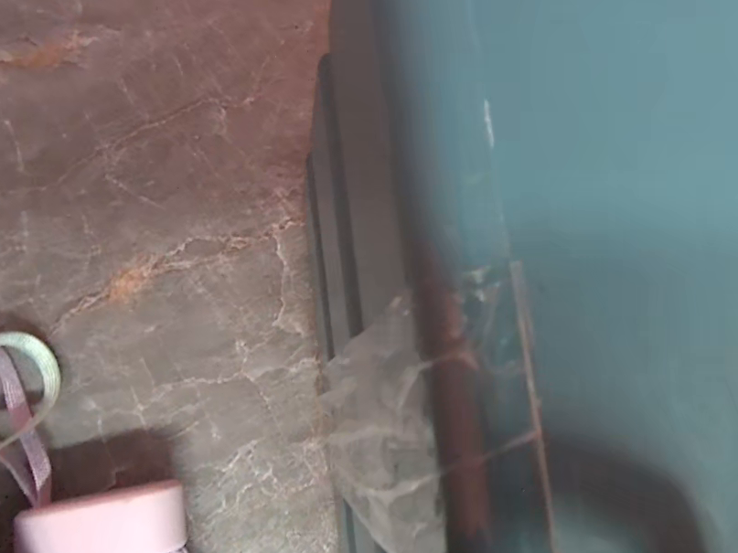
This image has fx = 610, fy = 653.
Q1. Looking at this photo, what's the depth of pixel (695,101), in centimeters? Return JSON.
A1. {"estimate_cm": 10.5}

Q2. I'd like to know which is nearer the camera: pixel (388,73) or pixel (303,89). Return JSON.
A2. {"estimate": "pixel (388,73)"}

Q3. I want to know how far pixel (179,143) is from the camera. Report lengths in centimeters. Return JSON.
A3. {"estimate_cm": 31.9}

